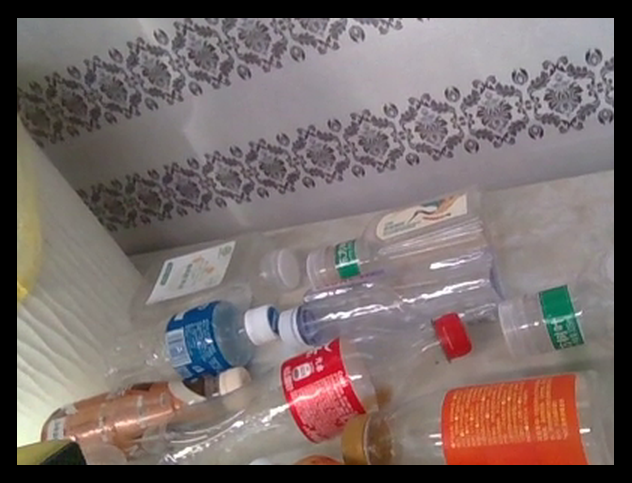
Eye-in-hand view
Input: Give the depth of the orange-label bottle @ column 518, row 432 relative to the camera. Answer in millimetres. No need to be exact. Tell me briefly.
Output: 296 mm from the camera.
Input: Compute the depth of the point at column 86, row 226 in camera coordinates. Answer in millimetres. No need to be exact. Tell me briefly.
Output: It's 598 mm away.
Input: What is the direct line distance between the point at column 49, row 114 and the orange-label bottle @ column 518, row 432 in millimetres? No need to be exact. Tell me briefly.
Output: I'd say 598 mm.
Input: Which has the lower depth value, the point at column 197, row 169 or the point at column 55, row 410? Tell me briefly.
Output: It's the point at column 55, row 410.
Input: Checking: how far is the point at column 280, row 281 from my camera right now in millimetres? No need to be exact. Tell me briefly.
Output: It's roughly 543 mm from the lens.
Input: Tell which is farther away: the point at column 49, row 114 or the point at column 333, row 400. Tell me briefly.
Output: The point at column 49, row 114 is the more distant one.
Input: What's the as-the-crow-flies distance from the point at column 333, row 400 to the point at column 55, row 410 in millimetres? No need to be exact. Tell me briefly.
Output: ~295 mm
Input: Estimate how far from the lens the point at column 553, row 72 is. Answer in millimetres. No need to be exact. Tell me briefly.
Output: Close to 467 mm.
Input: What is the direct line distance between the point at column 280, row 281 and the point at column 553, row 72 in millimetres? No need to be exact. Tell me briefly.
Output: Somewhere around 295 mm.
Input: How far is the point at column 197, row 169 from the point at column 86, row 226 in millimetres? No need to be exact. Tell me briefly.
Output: Best guess: 133 mm.
